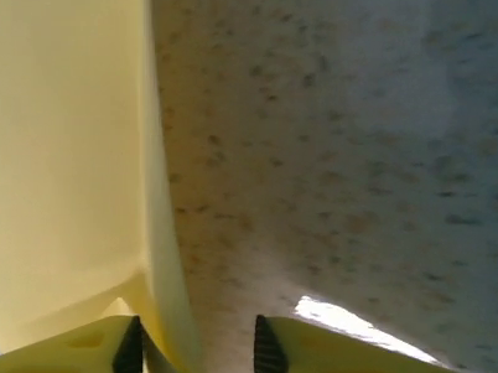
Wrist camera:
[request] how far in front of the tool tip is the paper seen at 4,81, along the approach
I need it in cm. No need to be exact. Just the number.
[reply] 6
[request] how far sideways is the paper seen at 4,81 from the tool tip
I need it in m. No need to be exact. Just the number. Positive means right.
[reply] -0.05
